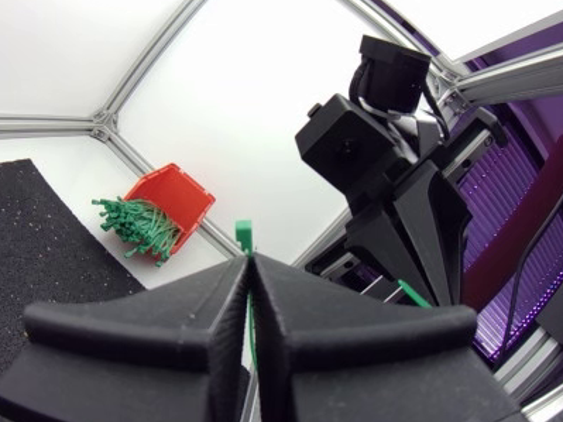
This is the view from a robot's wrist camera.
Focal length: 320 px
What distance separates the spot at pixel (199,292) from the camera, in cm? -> Looks like 6.5 centimetres.
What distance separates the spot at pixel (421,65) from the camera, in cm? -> Looks like 21.0 centimetres.
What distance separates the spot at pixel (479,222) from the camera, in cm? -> Looks like 255.9 centimetres.
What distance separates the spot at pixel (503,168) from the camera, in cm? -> Looks like 241.4 centimetres.
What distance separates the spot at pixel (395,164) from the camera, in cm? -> Looks like 18.3 centimetres.
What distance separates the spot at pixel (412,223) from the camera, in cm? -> Looks like 15.5 centimetres.
